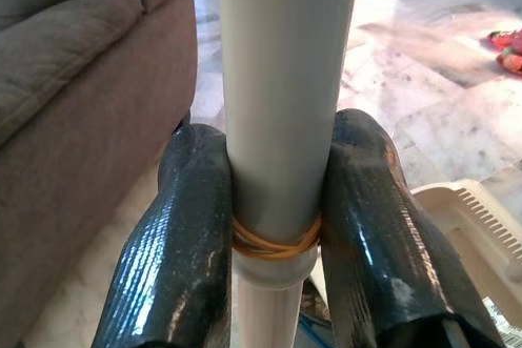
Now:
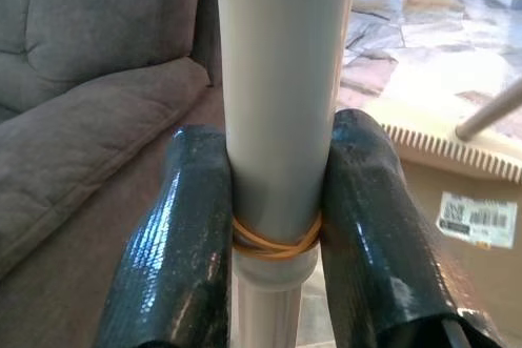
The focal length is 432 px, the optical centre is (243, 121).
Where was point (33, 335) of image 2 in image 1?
[28, 197]
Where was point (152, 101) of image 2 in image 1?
[98, 19]
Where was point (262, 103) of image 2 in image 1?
moved
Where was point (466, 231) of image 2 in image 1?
hidden
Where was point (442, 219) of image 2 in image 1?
hidden
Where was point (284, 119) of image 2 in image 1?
moved
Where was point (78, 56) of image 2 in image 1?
out of view
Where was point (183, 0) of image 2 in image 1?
out of view
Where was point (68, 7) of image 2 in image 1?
out of view
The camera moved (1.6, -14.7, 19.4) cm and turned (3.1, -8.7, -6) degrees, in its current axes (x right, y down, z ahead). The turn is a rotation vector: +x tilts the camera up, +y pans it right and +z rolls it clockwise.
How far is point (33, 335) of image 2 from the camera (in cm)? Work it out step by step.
Match in image 1: (28, 197)
Lens distortion: small
With the camera's turn undone = (28, 197) rotated by (-3.1, 8.7, 6) degrees = (96, 197)
Parallax in y = 197 - 335 = -138 px
Pixels from centre = 197 - 121 = 76 px
Depth = (focal length * move down - pixels from centre * move ahead) / parallax = (432 * (-14.7) - 76 * 19.4) / (-138) = (-6350.4 - 1474.4) / (-138) = -7824.8 / (-138) = 56.7 cm
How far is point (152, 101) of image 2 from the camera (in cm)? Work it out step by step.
Match in image 1: (98, 19)
Lens distortion: small
With the camera's turn undone = (98, 19) rotated by (-3.1, 8.7, 6) degrees = (179, 36)
Parallax in y = 36 - 101 = -65 px
Pixels from centre = 36 - 121 = -85 px
Depth = (focal length * move down - pixels from centre * move ahead) / parallax = (432 * (-14.7) - (-85) * 19.4) / (-65) = (-6350.4 - (-1649)) / (-65) = -4701.4 / (-65) = 72.3 cm
